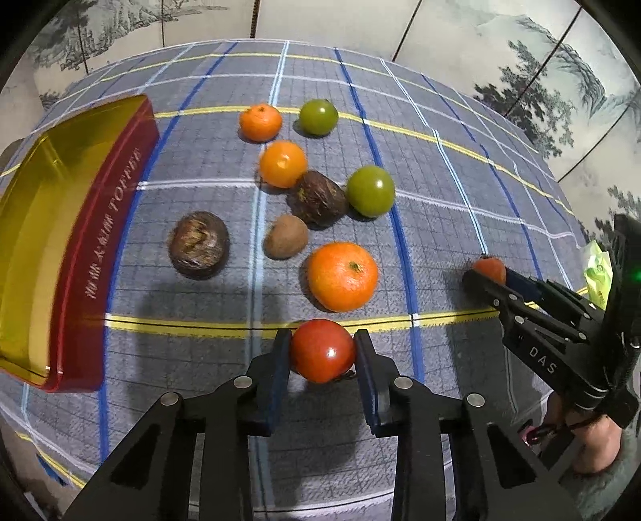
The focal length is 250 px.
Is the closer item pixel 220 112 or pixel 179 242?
pixel 179 242

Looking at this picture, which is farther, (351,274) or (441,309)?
(441,309)

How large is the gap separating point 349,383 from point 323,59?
47.9cm

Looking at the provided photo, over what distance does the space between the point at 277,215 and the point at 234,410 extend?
0.130 m

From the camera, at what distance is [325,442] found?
11.4 centimetres

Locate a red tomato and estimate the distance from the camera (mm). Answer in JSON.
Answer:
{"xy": [323, 351], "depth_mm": 104}

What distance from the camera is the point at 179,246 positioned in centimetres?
11.9

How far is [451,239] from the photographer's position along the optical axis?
0.636ft

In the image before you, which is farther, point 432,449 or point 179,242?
point 179,242

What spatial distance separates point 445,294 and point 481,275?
0.104 feet

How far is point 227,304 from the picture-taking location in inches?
5.35

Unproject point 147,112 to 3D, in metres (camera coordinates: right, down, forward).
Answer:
(-0.145, -0.133, 0.135)

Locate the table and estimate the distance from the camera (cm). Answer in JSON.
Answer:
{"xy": [461, 120], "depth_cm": 32.8}

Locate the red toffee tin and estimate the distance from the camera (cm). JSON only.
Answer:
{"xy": [116, 241], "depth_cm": 12.8}

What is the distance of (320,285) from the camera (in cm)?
12.7

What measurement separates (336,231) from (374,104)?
0.222 metres

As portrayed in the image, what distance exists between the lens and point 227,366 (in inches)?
4.83

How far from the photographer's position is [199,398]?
69 mm

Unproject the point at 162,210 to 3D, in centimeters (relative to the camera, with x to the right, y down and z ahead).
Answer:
(-11.6, -4.4, 14.9)

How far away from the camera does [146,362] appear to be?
11.1 centimetres
